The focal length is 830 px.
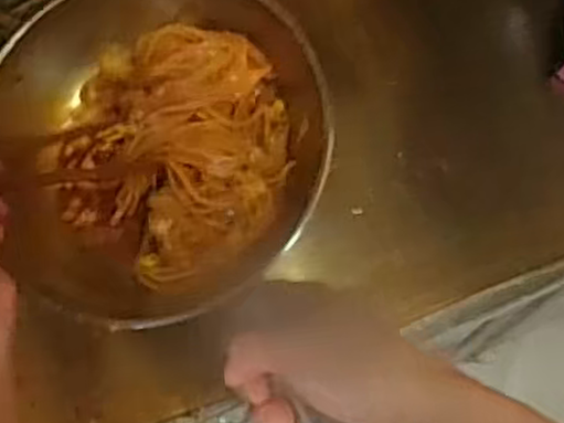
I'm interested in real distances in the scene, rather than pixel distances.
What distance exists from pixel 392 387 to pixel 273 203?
153 millimetres

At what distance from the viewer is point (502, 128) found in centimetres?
74.7

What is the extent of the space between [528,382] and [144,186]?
1.222 meters

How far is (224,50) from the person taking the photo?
0.495m

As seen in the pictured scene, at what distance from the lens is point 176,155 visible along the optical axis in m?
0.491

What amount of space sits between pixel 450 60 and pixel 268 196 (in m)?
0.405

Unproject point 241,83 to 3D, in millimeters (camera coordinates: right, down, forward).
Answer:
(-25, -78, 496)

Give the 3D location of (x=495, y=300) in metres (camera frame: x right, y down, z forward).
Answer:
(0.169, 0.070, 0.674)

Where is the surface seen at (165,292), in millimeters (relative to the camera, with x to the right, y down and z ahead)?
(-71, 48, 508)

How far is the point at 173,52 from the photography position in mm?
493

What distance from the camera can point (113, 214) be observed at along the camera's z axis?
0.520 metres

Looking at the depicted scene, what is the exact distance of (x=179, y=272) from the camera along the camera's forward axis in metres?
0.507

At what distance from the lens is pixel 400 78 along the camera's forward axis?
0.817 meters

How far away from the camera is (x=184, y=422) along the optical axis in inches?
25.32

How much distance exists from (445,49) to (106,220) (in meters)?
0.471

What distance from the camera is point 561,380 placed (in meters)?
1.528
